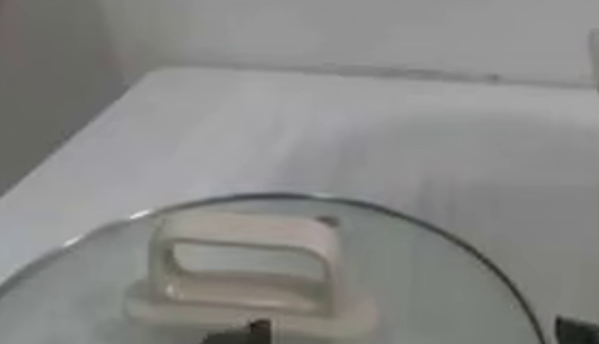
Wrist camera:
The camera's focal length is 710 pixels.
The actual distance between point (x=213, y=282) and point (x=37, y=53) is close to 506mm.
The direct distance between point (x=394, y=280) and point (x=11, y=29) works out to 534mm.
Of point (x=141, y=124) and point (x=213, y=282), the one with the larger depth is point (x=141, y=124).
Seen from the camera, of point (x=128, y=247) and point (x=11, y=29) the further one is point (x=11, y=29).
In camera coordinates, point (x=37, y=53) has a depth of 755mm.
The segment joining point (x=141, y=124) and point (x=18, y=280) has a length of 216mm.
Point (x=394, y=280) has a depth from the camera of 390mm.
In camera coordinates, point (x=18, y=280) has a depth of 405mm.
